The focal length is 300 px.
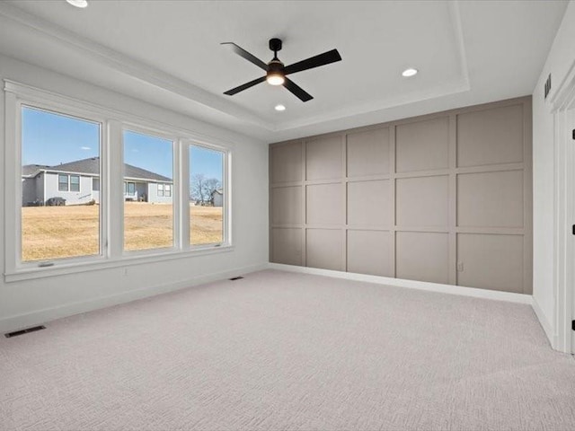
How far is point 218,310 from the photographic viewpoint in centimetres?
373

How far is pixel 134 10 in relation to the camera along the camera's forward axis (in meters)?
2.60

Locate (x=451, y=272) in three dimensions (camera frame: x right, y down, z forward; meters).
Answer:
(2.47, 0.86, 4.55)

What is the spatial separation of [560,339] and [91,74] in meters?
5.39

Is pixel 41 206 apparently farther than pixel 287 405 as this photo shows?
Yes

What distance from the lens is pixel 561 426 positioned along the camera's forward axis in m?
1.70

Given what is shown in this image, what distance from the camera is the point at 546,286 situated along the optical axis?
316cm

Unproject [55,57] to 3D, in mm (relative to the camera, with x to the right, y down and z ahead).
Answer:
(-2363, -1604, 3070)

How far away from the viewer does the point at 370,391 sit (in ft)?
6.65

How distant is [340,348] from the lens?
268 cm

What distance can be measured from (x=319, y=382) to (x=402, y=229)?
3433mm

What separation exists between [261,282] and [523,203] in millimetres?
4045

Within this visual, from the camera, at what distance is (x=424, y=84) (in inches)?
158

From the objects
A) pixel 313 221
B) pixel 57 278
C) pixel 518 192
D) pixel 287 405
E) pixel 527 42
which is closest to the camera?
pixel 287 405

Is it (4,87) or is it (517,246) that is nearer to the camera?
(4,87)

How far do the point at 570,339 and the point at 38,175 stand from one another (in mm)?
5544

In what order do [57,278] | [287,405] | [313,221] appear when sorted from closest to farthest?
[287,405]
[57,278]
[313,221]

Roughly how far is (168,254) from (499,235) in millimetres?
4821

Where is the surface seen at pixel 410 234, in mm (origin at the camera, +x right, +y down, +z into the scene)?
(2005, 316, 4934)

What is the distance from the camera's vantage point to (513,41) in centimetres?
279

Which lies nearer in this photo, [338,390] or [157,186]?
[338,390]

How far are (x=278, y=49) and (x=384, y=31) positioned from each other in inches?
40.6

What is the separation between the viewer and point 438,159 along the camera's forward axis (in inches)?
184
